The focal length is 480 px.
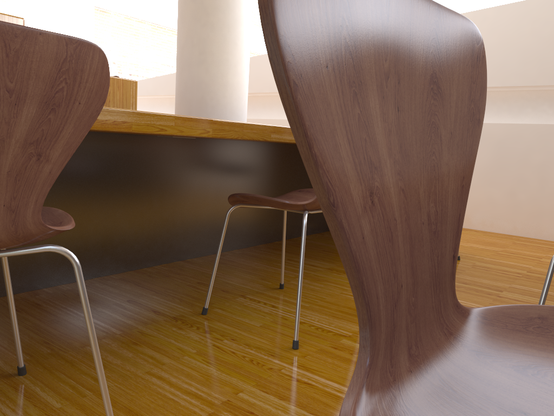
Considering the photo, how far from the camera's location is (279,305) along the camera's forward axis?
1.66 meters

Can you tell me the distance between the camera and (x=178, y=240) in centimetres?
216

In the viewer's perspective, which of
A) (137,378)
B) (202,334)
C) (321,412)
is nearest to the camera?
(321,412)

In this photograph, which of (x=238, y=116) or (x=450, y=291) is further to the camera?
(x=238, y=116)

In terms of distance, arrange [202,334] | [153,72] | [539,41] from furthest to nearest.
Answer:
[153,72] → [539,41] → [202,334]

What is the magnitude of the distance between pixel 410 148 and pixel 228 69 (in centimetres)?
241

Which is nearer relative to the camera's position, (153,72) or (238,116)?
(238,116)

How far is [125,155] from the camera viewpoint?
189 cm

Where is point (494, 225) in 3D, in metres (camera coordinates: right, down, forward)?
(1.60, 0.13, 3.53)

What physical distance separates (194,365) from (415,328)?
2.97 feet

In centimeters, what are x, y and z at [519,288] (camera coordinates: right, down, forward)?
(104, 34, 205)

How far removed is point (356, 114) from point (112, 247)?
1737mm

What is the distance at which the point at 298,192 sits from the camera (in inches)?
67.2

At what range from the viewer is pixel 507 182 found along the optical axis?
11.3ft

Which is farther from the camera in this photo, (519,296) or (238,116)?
(238,116)

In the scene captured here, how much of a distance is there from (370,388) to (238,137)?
1071mm

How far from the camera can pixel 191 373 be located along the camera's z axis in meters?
1.14

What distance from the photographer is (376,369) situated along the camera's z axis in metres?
0.33

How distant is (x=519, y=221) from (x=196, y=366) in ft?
9.76

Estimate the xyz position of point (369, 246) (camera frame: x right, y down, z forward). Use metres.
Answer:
(0.06, 0.03, 0.32)

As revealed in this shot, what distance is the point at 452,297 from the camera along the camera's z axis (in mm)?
457

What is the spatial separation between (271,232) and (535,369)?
229 cm

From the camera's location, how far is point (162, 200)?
2057mm
